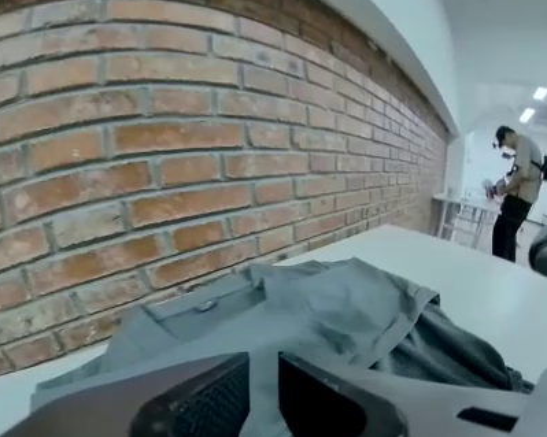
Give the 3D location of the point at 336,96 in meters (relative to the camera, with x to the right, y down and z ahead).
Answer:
(0.183, -0.358, 0.567)

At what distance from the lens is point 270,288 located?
0.924 ft

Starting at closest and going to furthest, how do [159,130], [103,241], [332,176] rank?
[103,241] → [159,130] → [332,176]

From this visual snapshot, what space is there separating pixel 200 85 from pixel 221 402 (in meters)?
0.42

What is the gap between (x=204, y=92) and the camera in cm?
33.8

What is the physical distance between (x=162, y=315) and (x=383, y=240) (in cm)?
56.8

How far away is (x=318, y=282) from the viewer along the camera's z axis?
0.961 ft

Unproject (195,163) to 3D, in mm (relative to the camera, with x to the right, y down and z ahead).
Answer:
(-134, -99, 348)

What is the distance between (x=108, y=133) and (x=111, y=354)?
12.03 inches

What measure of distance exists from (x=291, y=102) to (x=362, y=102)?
0.35 meters

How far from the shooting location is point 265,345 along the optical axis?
0.18 meters

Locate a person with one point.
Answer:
(523, 167)

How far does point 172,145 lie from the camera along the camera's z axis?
31.7 cm

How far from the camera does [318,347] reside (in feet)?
0.62

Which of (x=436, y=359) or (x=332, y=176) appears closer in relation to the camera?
(x=436, y=359)

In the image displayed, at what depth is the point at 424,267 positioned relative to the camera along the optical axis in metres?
0.39

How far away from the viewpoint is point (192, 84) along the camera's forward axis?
0.32 metres

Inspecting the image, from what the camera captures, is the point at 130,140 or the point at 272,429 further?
the point at 130,140
